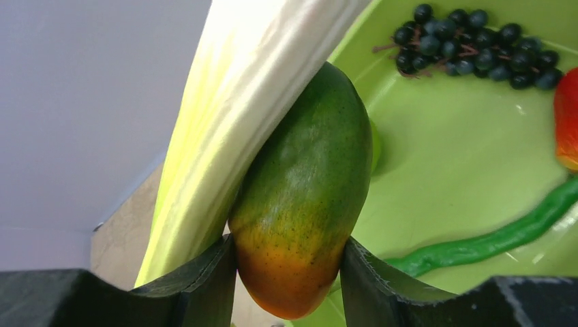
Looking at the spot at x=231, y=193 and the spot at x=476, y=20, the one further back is the spot at x=476, y=20.
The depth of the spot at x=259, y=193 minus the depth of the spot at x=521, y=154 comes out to -14 cm.
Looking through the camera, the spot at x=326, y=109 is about 10 cm away.
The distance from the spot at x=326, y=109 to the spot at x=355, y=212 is 4 cm.
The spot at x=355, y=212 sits 12 cm from the camera.
